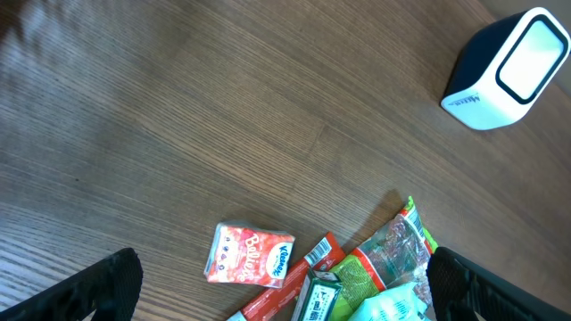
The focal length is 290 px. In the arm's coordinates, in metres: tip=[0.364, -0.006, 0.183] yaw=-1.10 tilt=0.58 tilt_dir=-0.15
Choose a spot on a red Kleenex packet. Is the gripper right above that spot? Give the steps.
Red Kleenex packet: at (251, 251)
Going straight down, the gripper lands at: (211, 197)
Gap right in the picture: about 0.031 m
Gap up in the picture: about -0.045 m
Picture right, in the arm's axes = (cos(yaw), sin(yaw)) = (cos(-1.10), sin(-1.10)) = (0.454, -0.891)
Picture up, in the arm's axes = (-sin(yaw), cos(yaw)) = (0.891, 0.454)
Move = gap right * picture right + gap up * picture up = 0.031 * (0.454, -0.891) + (-0.045) * (0.891, 0.454) = (-0.026, -0.048) m
Target = tip + move = (0.364, -0.006) + (-0.026, -0.048) = (0.338, -0.054) m
Distance to move = sqrt((-0.026)^2 + (-0.048)^2) = 0.055 m
Lined up (within 0.02 m)? 0.055 >= 0.02, so no
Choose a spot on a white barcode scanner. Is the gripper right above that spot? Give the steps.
White barcode scanner: at (512, 57)
Going straight down, the gripper lands at: (211, 197)
Gap right in the picture: about 0.320 m
Gap up in the picture: about 0.156 m
Picture right, in the arm's axes = (cos(yaw), sin(yaw)) = (cos(-1.10), sin(-1.10)) = (0.454, -0.891)
Picture up, in the arm's axes = (-sin(yaw), cos(yaw)) = (0.891, 0.454)
Move = gap right * picture right + gap up * picture up = 0.320 * (0.454, -0.891) + 0.156 * (0.891, 0.454) = (0.284, -0.214) m
Target = tip + move = (0.364, -0.006) + (0.284, -0.214) = (0.648, -0.220) m
Distance to move = sqrt(0.284^2 + (-0.214)^2) = 0.356 m
Lined up (within 0.02 m)? 0.356 >= 0.02, so no
